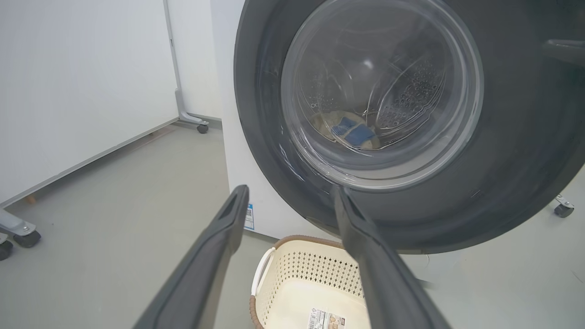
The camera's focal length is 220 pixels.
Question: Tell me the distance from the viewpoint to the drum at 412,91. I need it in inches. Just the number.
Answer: 15.4

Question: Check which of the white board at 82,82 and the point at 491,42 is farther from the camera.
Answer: white board at 82,82

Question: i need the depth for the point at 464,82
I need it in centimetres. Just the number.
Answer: 33.9

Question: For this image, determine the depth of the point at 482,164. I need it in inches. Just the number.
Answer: 13.8

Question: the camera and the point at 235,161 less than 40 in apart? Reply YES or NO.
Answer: YES

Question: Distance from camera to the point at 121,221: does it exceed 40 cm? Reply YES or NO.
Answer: YES

